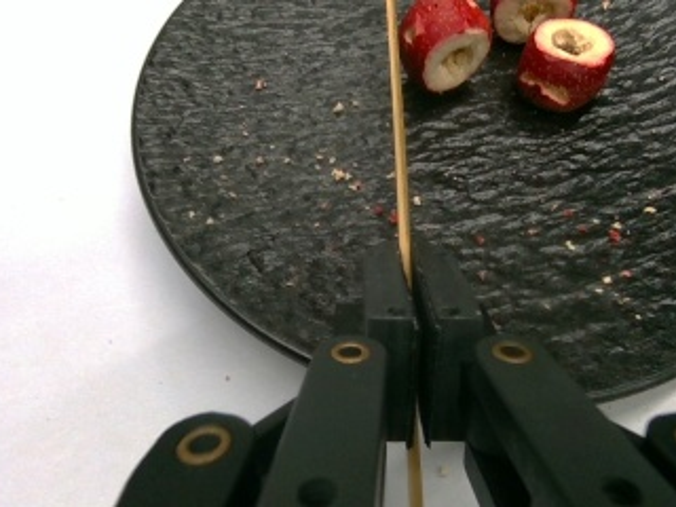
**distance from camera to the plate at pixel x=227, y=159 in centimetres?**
13.9 centimetres

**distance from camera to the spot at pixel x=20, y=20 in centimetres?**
20.2 centimetres

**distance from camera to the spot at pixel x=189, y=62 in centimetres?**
15.4 centimetres

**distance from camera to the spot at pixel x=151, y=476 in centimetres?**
5.3 centimetres

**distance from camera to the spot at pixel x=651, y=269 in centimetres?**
12.0 centimetres

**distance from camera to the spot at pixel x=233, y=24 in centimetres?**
16.7 centimetres

